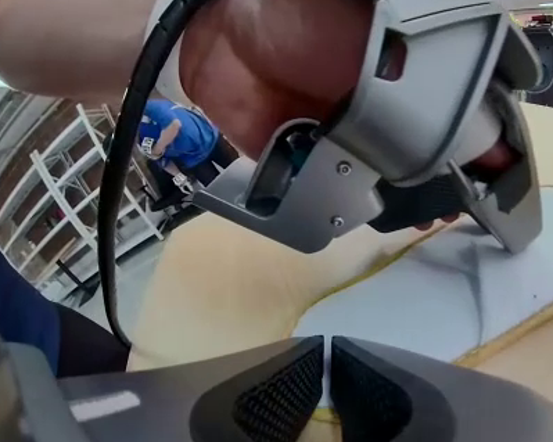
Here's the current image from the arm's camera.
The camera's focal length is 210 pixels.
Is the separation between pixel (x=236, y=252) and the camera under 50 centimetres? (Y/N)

Y.

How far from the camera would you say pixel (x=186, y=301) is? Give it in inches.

9

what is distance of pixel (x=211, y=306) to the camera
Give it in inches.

8

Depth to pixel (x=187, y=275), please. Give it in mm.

253

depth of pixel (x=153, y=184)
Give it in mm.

2612

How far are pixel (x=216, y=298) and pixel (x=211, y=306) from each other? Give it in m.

0.01

